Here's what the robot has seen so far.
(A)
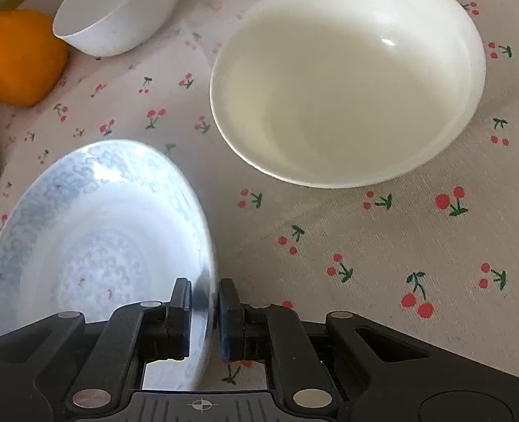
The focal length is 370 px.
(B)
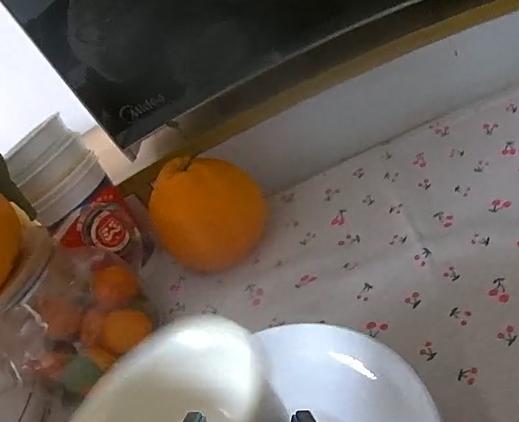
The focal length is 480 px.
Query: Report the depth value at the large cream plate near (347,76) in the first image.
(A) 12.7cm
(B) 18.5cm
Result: (B)
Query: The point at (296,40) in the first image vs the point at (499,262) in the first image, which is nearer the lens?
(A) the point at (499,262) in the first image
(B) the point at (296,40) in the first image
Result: (A)
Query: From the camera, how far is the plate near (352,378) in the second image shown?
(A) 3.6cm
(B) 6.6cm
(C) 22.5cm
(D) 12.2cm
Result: (C)
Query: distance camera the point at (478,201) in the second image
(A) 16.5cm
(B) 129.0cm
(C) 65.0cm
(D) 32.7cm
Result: (D)
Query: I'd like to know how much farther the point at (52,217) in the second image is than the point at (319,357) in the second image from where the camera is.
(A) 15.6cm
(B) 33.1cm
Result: (A)
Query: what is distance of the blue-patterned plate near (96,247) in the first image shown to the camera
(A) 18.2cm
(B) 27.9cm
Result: (A)
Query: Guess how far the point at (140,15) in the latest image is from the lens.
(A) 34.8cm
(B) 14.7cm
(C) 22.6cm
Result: (A)
